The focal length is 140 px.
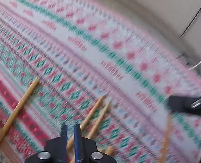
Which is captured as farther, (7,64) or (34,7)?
(34,7)

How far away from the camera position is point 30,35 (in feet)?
0.663

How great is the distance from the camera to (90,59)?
0.197 m

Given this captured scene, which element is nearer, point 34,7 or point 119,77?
point 119,77

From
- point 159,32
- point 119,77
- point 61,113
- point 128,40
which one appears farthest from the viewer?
point 159,32

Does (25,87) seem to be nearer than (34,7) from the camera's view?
Yes

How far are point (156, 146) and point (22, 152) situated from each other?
162 mm

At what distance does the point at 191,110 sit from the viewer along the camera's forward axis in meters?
0.119

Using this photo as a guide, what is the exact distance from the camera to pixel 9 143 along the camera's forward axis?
12.4cm

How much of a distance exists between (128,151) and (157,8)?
69.7cm

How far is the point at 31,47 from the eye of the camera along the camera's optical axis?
0.627ft

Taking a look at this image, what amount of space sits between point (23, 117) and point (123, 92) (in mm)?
129

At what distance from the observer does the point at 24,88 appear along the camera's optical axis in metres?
0.159

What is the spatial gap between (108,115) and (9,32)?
0.702ft

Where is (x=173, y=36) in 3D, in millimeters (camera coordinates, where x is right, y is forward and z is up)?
(393, 645, 239)

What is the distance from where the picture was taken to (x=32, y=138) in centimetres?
13.3

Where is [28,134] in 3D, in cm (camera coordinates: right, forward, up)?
(-7.9, 13.4, -5.9)

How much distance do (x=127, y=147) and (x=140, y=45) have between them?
16.3cm

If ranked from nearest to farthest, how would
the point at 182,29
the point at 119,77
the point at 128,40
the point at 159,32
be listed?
1. the point at 119,77
2. the point at 128,40
3. the point at 182,29
4. the point at 159,32

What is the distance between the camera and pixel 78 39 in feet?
0.695

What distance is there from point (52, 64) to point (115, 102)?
9.6 cm

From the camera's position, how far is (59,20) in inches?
9.03

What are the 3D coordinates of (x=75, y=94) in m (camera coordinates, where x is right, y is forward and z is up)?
(-0.030, 0.168, -0.016)
